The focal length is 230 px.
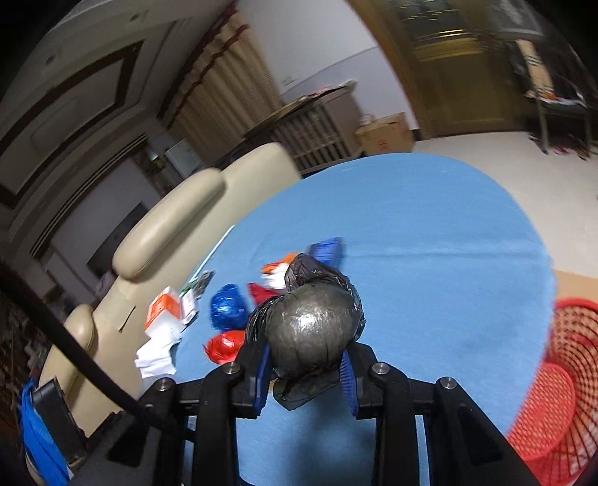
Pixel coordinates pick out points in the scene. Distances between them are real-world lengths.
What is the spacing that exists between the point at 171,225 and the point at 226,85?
3122 mm

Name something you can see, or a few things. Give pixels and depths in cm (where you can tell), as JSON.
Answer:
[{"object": "black plastic bag ball", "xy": [310, 337], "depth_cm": 9.4}, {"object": "red mesh trash basket", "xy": [553, 404]}]

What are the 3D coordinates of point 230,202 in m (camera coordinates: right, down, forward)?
(-0.278, -0.235, 0.839)

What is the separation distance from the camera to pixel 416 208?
13.78 inches

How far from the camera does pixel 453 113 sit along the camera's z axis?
62.97 inches

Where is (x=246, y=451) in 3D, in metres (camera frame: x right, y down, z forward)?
(-0.065, 0.222, 0.197)

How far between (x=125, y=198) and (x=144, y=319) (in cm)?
416.0

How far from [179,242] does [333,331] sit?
0.773 metres

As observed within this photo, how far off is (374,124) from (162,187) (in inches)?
159.77

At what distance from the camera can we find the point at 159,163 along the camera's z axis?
371.6 cm

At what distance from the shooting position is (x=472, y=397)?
0.430 ft

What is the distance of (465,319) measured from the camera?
0.611 feet

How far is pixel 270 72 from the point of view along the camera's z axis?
2.155 meters

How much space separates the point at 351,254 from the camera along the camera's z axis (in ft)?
1.175

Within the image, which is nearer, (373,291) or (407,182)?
(373,291)

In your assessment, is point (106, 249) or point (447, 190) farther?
point (106, 249)

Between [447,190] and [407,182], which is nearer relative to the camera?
[447,190]

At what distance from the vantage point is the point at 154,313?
45.9 cm
